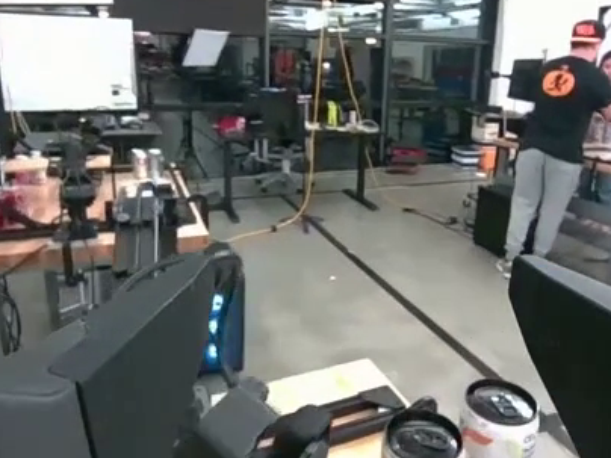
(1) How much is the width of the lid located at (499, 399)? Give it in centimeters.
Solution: 5.3
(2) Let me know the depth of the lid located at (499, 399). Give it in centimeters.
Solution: 38.0
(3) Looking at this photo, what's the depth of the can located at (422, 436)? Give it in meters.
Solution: 0.342
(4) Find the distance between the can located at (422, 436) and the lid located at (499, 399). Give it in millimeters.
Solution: 77
